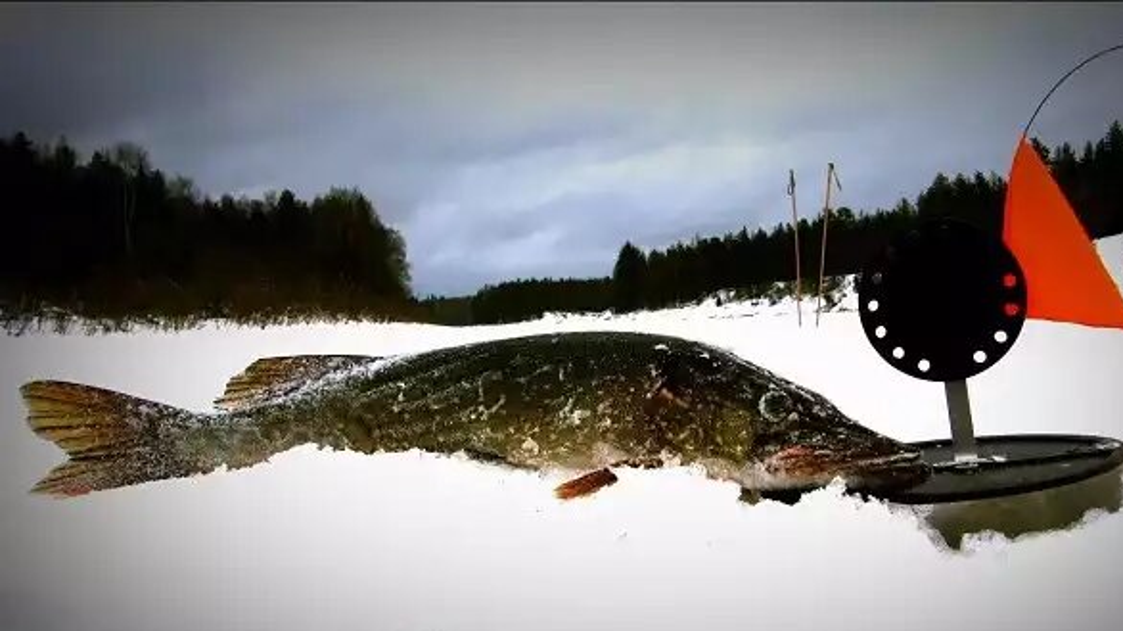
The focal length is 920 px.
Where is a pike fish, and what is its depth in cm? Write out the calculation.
Pixel: (489, 417)
Edges: (29, 417), (918, 455)
Span in pixels = √((918 − 29)² + (455 − 417)²) = 890 px
True span ≈ 69.6 cm
Depth = focal length × true span ÷ span in pixels = 920 × 69.6 ÷ 890 = 71.9 cm
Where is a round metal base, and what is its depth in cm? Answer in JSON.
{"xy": [1010, 467], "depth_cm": 64.4}
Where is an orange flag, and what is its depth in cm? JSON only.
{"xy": [1058, 252], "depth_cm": 76.2}
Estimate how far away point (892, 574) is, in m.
0.61
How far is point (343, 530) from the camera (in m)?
0.67
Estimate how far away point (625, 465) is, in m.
0.71
